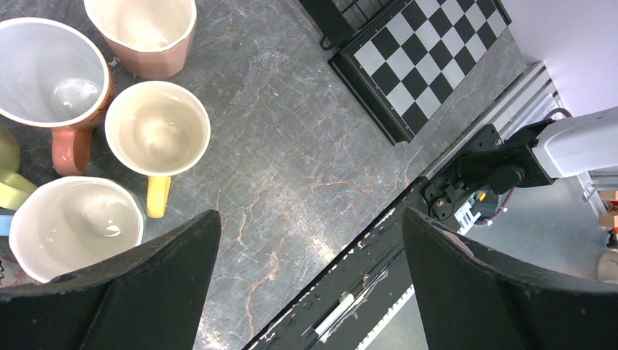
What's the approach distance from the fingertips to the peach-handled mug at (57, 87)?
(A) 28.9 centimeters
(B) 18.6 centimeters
(B) 18.6 centimeters
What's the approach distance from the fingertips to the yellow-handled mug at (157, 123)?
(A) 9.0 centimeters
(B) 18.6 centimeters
(B) 18.6 centimeters
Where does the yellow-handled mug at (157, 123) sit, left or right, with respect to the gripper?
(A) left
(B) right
(A) left
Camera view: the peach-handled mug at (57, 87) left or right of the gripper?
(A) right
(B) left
(B) left
